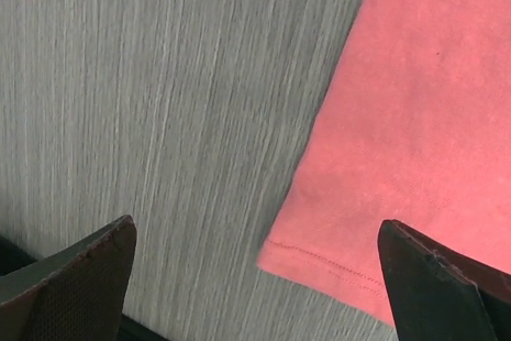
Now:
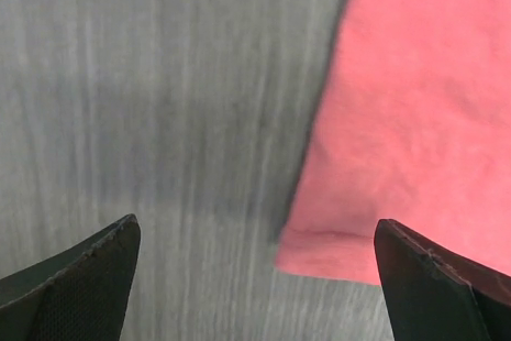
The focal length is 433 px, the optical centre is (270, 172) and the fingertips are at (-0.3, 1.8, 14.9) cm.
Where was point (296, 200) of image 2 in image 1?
[281, 212]
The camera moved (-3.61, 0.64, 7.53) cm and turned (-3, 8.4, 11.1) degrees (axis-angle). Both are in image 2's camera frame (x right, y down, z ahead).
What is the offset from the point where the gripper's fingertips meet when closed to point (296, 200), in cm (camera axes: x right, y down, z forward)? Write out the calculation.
Match in image 1: (281, 212)
Lens distortion: small
Without the rotation = (281, 212) rotated by (3, -8.4, -11.1) degrees = (223, 193)
Shift in x = 223 - 296 = -73 px
Pixels from centre = 223 - 270 = -47 px
Depth = (focal length * move right - pixels from centre * move ahead) / shift = (433 * (-3.61) - (-47) * 7.53) / (-73) = (-1563.13 - (-353.91)) / (-73) = -1209.22 / (-73) = 16.6 cm
Right of the camera = (x - centre x) * depth / focal length = (296 - 270) * 16.6 / 433 = 1.0 cm
Down from the camera = (y - centre y) * depth / focal length = (200 - 172) * 16.6 / 433 = 1.1 cm
Offset = (right, down, depth) - fingertips = (1.0, 1.1, 16.6) - (-0.3, 1.8, 14.9) = (1.3, -0.7, 1.7) cm
Would closing now pinch that exact spot? no
